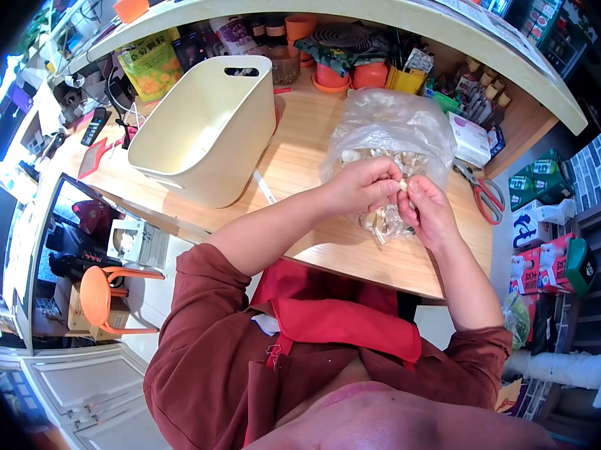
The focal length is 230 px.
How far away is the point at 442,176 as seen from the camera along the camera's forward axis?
1.001 feet

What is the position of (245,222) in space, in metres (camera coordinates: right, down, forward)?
(-0.079, -0.004, 0.321)

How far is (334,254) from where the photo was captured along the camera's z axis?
0.36 metres

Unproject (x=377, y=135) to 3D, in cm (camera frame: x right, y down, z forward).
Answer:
(10.0, -11.9, 27.7)

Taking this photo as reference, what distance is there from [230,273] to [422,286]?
302 millimetres

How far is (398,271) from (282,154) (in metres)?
0.29

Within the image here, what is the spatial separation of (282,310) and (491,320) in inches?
13.01

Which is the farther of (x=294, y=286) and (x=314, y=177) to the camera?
(x=294, y=286)

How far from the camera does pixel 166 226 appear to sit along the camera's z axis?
1062mm

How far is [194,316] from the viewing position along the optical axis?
0.23 metres

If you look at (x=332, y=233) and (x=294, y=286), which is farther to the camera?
(x=294, y=286)

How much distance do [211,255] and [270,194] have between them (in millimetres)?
151

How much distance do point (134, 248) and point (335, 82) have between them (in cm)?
118.0

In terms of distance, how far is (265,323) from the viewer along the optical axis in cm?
26.4

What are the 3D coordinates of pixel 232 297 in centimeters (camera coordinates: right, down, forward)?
(-9.1, 9.5, 28.5)

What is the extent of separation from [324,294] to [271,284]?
181 millimetres

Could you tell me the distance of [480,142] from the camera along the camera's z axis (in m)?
0.35

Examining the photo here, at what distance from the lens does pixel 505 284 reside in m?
1.01

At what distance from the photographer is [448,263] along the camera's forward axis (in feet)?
0.94

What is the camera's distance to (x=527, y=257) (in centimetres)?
85.7

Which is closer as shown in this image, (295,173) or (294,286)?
(295,173)
